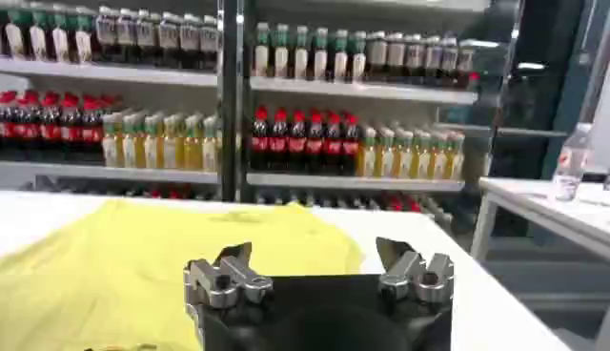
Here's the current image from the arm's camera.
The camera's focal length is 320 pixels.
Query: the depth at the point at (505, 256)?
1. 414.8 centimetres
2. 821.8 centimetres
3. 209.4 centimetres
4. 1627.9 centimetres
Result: 3
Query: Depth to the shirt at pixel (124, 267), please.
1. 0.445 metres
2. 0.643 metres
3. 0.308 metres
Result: 1
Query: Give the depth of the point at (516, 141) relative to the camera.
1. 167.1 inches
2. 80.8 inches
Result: 2
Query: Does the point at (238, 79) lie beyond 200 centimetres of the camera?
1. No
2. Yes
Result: 1
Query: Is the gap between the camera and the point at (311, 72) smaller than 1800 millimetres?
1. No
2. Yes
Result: 2
